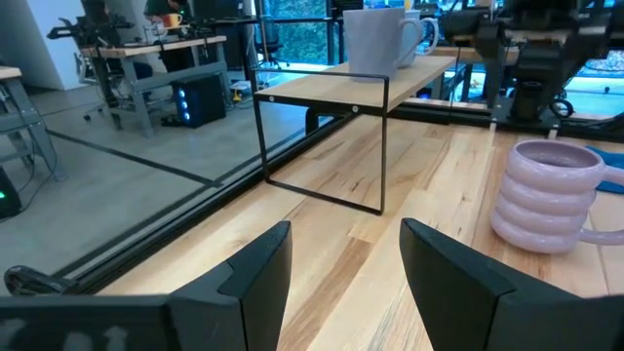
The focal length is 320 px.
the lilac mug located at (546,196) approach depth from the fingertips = 189 millimetres
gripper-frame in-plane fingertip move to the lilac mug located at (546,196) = right by 218 millimetres / down by 66 millimetres
